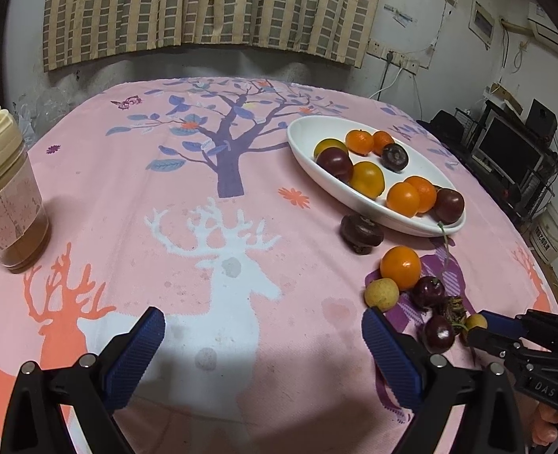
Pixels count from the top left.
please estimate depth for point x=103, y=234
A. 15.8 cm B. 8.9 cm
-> A
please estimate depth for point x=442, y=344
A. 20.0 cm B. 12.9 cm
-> B
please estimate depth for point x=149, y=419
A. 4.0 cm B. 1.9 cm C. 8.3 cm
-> C
